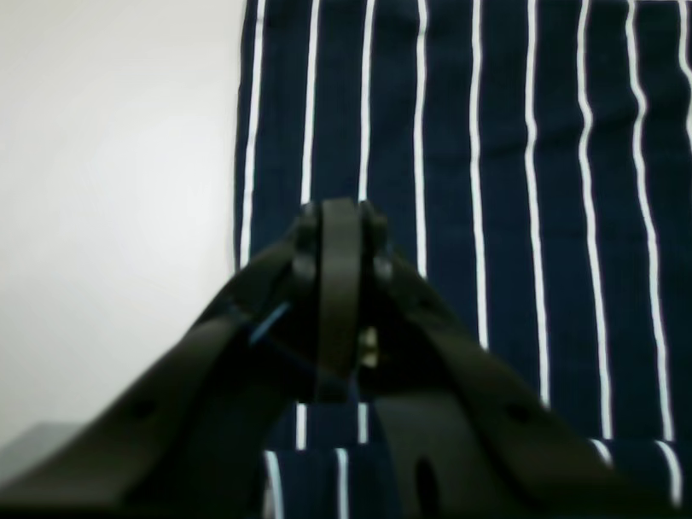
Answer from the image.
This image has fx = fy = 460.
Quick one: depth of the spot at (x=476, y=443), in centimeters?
Approximately 6.2 cm.

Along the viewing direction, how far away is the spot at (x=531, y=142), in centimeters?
Its depth is about 24.8 cm.

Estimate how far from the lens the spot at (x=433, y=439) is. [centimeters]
It's about 7.5 cm away.

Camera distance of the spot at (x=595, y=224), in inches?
9.6 in, roughly.

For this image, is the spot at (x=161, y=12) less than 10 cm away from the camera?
no

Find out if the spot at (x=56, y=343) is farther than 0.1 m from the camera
yes

